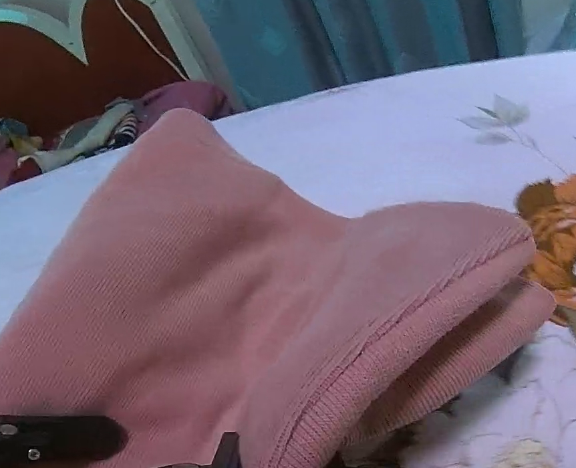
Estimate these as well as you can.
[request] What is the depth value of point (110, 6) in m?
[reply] 1.355 m
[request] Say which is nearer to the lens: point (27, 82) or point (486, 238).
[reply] point (486, 238)
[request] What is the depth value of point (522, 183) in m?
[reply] 0.297 m
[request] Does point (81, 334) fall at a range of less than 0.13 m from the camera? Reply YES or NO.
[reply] NO
